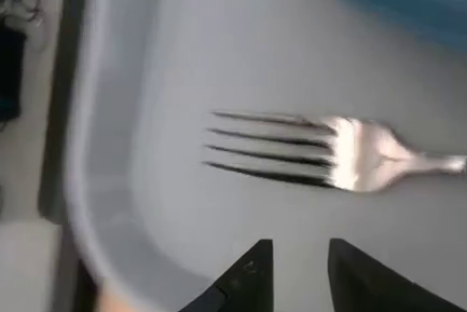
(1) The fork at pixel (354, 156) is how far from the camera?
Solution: 123 mm
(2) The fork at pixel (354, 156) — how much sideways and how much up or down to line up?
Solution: 19 mm right, then 27 mm up
